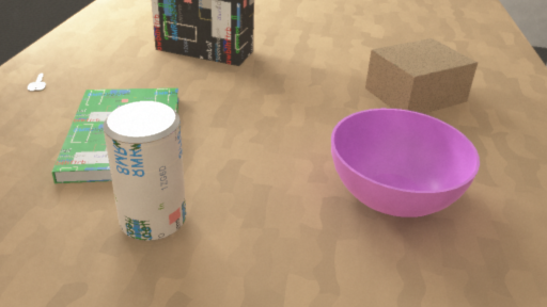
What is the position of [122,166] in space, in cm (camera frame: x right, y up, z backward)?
(-13.1, -1.1, -43.7)

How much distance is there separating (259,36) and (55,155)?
1.472ft

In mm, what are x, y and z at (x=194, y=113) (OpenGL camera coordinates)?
(-107, 56, -685)

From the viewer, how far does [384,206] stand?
49.0 cm

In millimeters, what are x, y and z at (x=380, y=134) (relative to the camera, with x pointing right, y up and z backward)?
(129, 23, -596)

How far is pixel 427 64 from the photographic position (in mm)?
690

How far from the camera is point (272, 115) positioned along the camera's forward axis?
68.8cm

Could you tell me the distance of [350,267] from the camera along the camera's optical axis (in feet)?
1.558

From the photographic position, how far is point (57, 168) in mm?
549

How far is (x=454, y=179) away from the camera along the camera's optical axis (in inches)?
21.42

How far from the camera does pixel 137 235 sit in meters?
0.483

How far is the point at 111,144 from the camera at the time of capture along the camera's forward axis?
429 mm

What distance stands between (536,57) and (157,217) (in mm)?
758

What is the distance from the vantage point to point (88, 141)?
1.944ft
